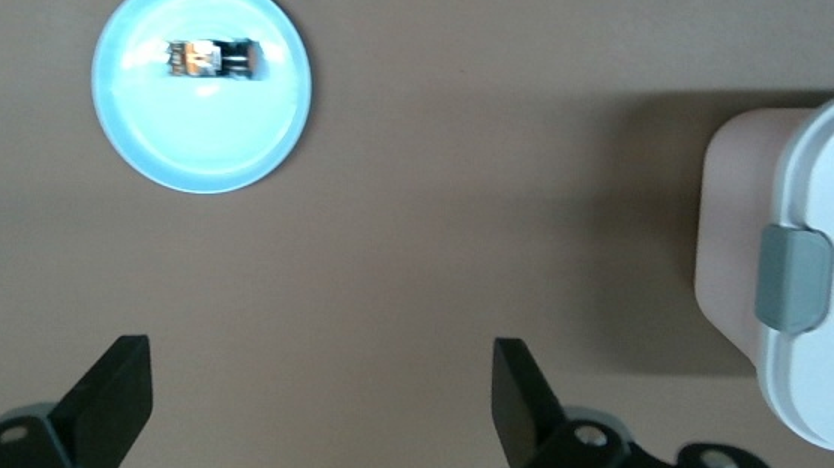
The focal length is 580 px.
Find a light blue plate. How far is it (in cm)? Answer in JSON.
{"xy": [198, 135], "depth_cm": 50.8}
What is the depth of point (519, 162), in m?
0.506
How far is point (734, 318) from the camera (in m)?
0.434
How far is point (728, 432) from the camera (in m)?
0.533
